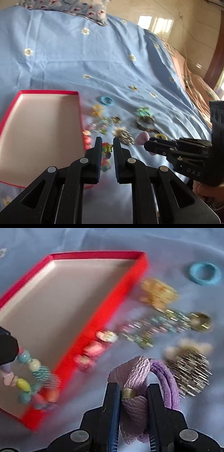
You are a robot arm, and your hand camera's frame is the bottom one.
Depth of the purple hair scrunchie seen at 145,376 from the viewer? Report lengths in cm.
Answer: 12.3 centimeters.
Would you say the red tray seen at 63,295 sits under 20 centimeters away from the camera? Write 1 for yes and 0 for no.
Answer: 0
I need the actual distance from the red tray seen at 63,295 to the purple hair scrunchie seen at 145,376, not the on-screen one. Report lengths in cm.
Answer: About 27.4 centimeters.
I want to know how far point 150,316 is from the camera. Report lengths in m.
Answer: Depth: 0.270 meters.
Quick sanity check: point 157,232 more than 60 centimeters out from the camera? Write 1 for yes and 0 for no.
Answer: 0
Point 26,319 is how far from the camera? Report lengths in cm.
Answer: That's 35.0 centimeters.
